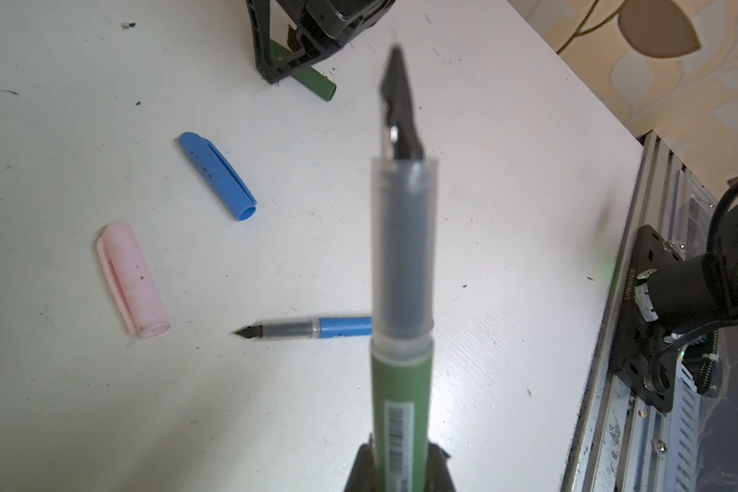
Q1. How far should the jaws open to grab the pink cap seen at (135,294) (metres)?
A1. 0.021 metres.

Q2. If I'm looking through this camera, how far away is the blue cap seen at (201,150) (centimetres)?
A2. 20.1 centimetres.

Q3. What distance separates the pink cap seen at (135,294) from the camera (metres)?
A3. 0.164 metres.

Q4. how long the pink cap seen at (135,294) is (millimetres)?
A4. 59 millimetres.

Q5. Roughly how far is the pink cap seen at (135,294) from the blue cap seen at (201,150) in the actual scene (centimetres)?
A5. 8.8 centimetres.

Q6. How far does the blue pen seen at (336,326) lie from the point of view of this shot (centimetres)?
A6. 20.0 centimetres.

